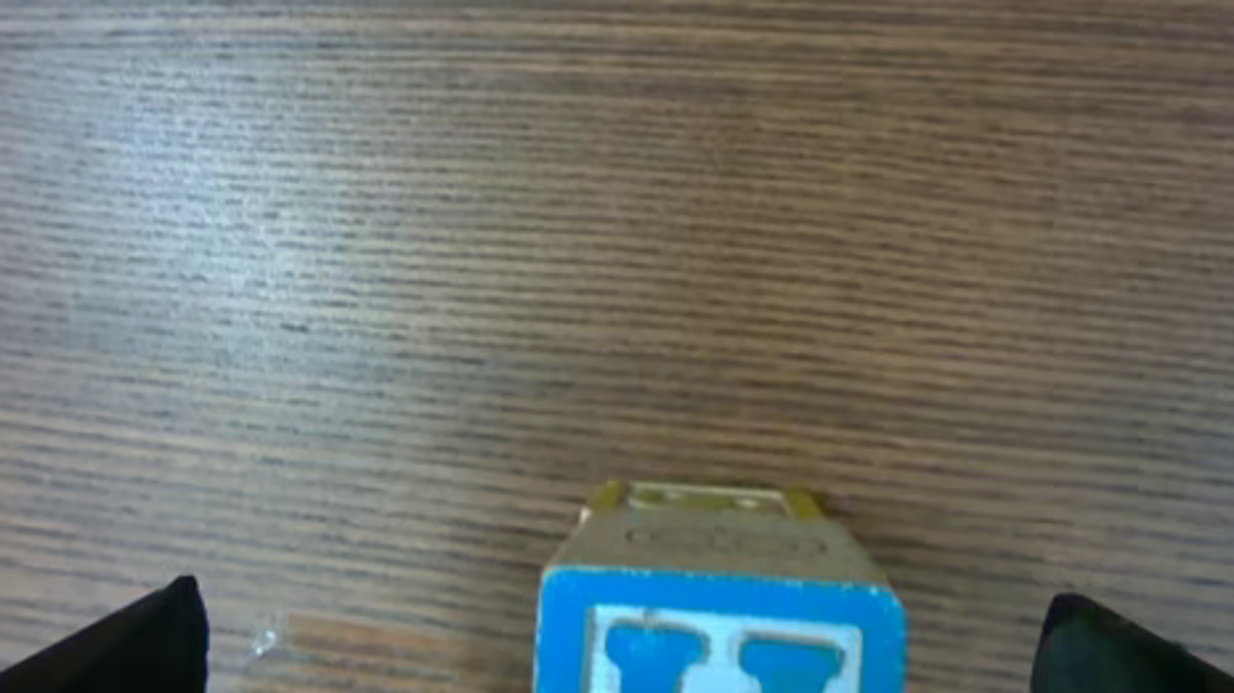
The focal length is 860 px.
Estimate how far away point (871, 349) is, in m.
0.128
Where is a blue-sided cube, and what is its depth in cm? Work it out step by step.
Position in the image: (720, 638)
Endpoints: (537, 641), (906, 641)
Apparent span = 906 - 537 = 369 px
True span ≈ 3.0 cm
Depth = focal length * true span / apparent span = 860 * 3.0 / 369 = 7.0 cm
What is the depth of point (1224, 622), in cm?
12.1
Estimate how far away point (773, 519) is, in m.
0.104
